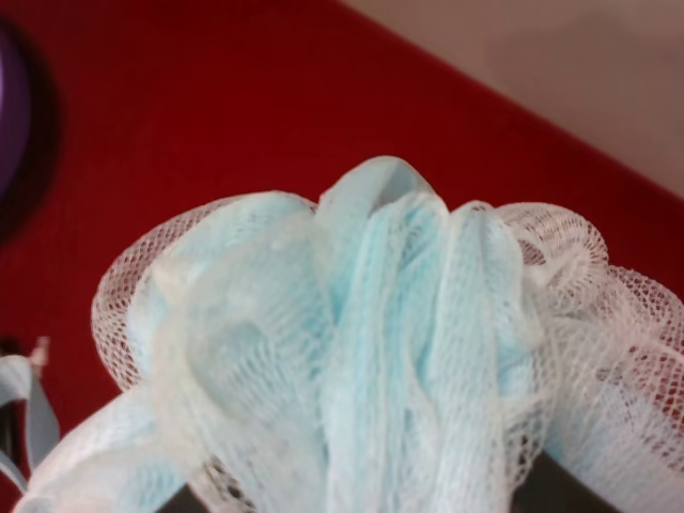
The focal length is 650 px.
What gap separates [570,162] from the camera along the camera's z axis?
1.143 ft

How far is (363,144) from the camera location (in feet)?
1.13

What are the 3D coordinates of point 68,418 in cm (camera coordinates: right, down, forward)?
(-13.7, 8.0, 32.7)

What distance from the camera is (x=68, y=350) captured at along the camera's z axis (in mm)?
330

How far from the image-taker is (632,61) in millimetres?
284

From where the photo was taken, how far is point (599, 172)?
1.144 ft

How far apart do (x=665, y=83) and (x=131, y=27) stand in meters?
0.26

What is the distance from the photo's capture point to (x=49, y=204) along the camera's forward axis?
0.34 m

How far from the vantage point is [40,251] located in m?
0.33

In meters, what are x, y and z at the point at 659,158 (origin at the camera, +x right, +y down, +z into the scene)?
(0.160, -0.050, 0.334)

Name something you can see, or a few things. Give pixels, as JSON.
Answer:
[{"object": "pouf", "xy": [363, 352]}]

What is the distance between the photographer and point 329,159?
13.50 inches

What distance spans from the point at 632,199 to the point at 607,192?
13 millimetres

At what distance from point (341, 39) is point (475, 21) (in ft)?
0.24

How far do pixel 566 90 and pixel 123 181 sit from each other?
8.97 inches
